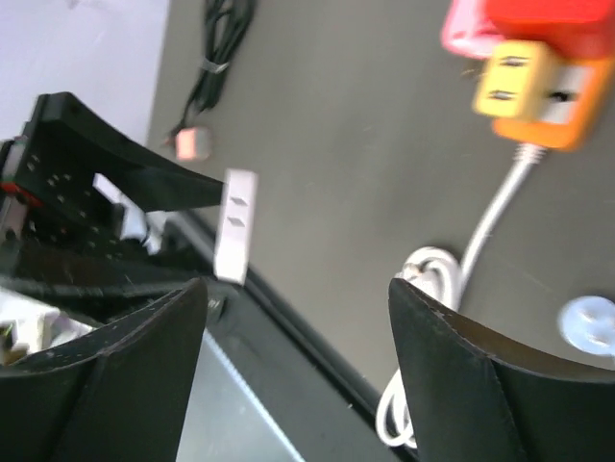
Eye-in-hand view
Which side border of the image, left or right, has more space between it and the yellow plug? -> left
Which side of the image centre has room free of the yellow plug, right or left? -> left
